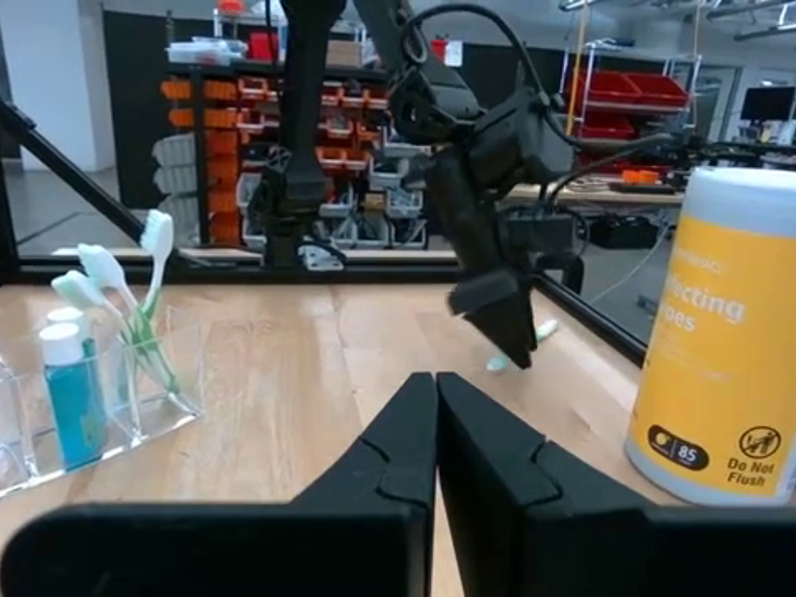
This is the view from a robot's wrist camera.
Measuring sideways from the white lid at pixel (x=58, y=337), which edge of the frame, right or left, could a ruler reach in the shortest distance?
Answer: left
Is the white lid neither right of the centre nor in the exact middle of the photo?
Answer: yes
